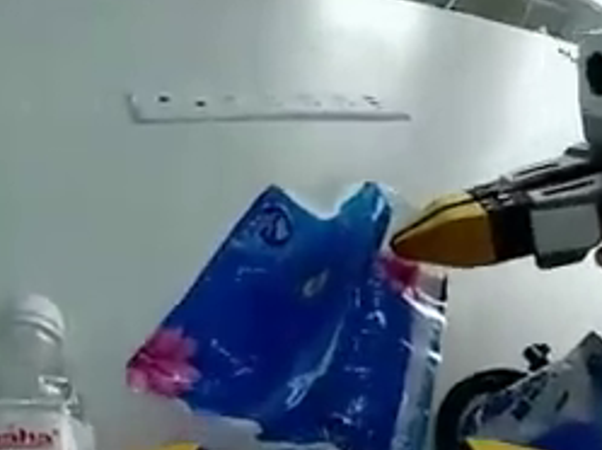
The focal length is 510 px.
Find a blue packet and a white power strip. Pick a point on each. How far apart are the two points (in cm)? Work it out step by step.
Blue packet: at (305, 335), depth ≈ 19.4 cm
White power strip: at (151, 105), depth ≈ 41.5 cm
Difference in the image plane ≈ 20.7 cm
Depth difference = 41.5 − 19.4 = 22.1 cm
Distance = √(difference in the image plane² + depth difference²) = √(20.7² + 22.1²) = 30.3 cm
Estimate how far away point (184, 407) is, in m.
0.21
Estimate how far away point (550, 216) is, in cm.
21.6
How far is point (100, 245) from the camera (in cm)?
27.3
